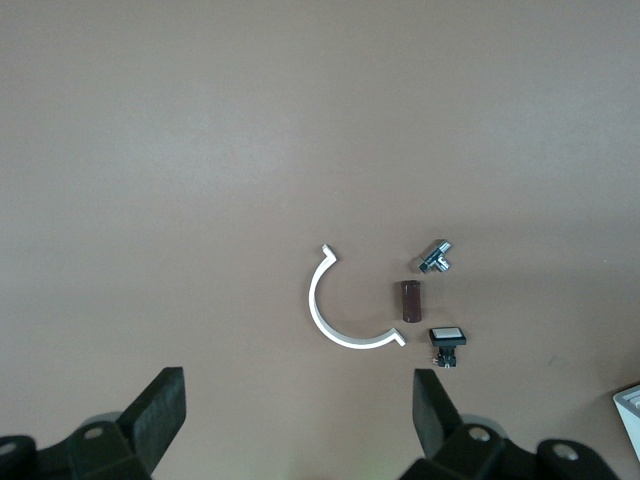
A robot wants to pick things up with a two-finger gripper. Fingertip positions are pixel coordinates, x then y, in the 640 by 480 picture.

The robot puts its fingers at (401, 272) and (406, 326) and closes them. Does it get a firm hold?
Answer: Yes

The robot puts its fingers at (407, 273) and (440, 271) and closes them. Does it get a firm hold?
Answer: No

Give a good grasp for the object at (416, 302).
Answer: [[395, 300], [424, 298]]

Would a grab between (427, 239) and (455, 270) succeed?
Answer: Yes

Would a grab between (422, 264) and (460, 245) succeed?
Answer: No

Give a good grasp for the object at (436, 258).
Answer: [[424, 246], [450, 272]]

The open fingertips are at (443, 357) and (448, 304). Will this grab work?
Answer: No

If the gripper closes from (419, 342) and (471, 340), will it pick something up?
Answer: Yes

